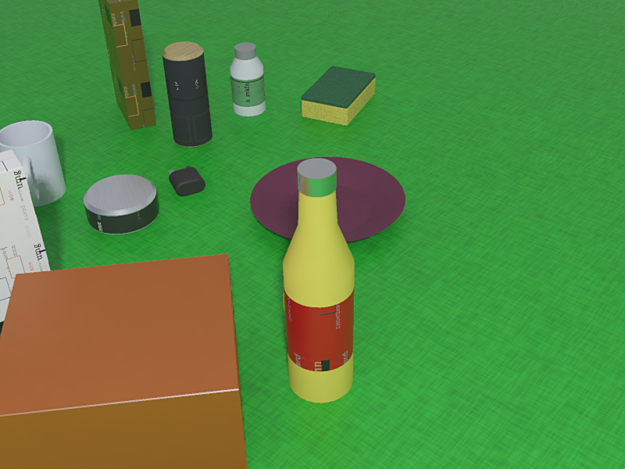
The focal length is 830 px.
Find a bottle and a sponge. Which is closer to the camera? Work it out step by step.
Bottle: at (319, 291), depth ≈ 67.1 cm
Sponge: at (338, 95), depth ≈ 116.3 cm
Comparison: 67.1 < 116.3
Closer to the camera: bottle
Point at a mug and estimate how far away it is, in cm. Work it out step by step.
Position in the image: (36, 159)
Edges: (22, 122), (41, 205)
Span in the image = √((41 - 22)² + (205 - 122)²) = 85 px
Physical span ≈ 10.5 cm
Depth = focal length × physical span / span in the image = 830 × 10.5 / 85 = 102.5 cm
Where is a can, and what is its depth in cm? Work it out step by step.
Position in the image: (187, 94)
Edges: (181, 41), (195, 147)
Span in the image = √((195 - 181)² + (147 - 41)²) = 107 px
Physical span ≈ 13.9 cm
Depth = focal length × physical span / span in the image = 830 × 13.9 / 107 = 107.8 cm
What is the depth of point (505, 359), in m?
0.788
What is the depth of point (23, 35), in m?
1.445
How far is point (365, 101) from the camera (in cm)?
120.4
